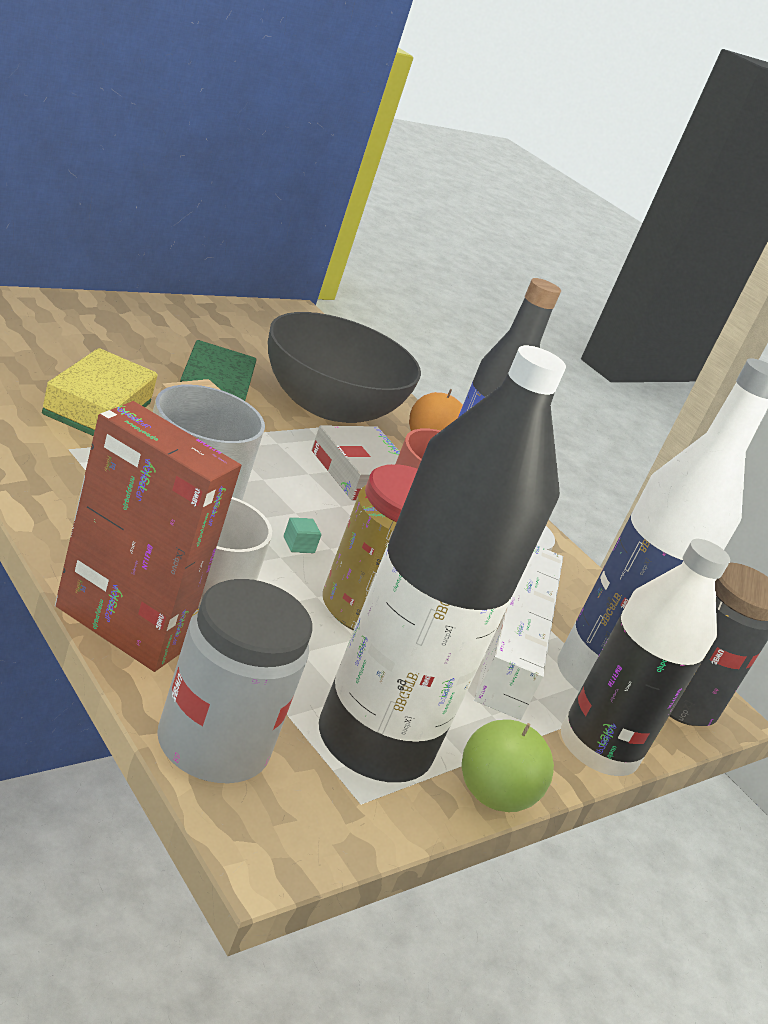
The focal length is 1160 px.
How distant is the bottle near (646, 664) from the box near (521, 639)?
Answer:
4.5 in
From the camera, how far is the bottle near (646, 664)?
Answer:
32.9 in
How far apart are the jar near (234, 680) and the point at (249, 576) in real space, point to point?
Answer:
6.4 in
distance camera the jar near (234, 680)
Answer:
27.5 in
